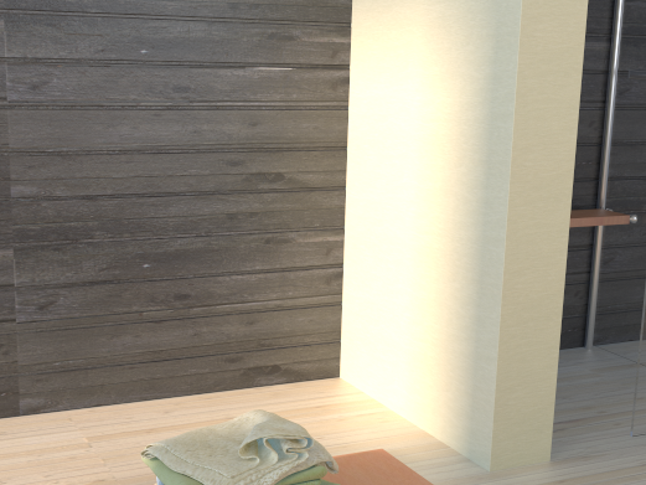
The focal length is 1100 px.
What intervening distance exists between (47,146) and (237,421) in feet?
3.18

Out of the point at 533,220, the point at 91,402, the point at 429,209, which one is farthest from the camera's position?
the point at 91,402

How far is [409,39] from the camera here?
123 inches

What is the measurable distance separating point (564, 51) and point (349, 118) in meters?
0.92

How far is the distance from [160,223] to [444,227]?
33.7 inches

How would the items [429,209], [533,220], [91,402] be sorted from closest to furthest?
[533,220] → [429,209] → [91,402]

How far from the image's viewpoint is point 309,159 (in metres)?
3.45

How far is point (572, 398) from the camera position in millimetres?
3480

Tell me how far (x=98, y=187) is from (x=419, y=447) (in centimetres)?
117

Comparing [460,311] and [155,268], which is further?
[155,268]

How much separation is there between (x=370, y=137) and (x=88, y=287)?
0.95 m

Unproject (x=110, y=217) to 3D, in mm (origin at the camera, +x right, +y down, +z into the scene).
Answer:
(-612, -70, 3205)

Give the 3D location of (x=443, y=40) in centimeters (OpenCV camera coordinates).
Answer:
(32, -54, 296)

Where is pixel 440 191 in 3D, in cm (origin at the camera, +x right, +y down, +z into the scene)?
(32, -14, 301)

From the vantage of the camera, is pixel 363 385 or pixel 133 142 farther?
pixel 363 385

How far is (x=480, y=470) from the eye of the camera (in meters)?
2.87

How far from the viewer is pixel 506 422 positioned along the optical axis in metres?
2.86

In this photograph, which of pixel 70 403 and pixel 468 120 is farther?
pixel 70 403

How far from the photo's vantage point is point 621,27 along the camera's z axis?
3844mm

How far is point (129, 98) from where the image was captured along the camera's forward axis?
3.17 metres

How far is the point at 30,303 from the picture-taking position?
3.15 metres

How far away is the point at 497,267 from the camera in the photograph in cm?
278

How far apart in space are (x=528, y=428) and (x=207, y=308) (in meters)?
1.07
